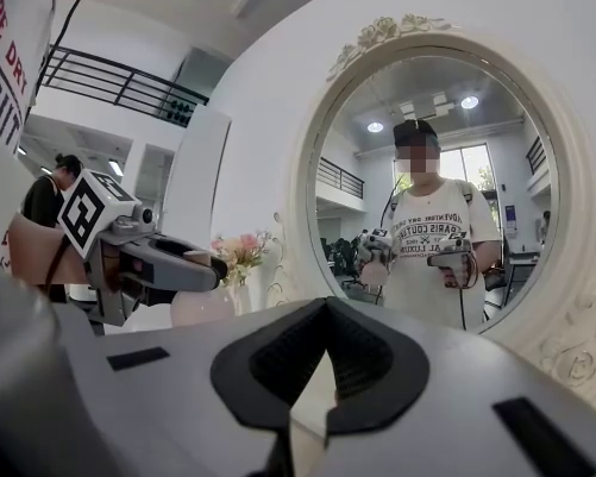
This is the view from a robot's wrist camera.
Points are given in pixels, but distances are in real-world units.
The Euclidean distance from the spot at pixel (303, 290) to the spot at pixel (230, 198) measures 25.1 inches.
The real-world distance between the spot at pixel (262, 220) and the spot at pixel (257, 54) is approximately 61.5 inches.
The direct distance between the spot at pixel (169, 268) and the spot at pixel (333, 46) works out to 27.2 inches.
